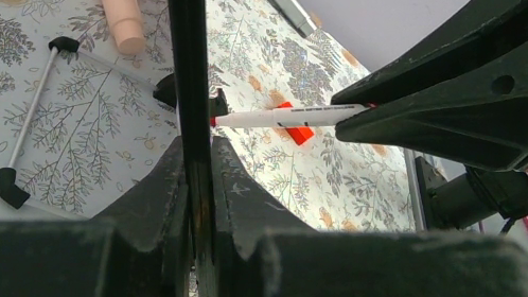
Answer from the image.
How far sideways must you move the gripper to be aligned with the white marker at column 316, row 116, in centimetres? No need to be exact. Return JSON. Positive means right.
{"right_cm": 5}
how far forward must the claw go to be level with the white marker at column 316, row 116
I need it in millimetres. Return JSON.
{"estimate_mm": 52}
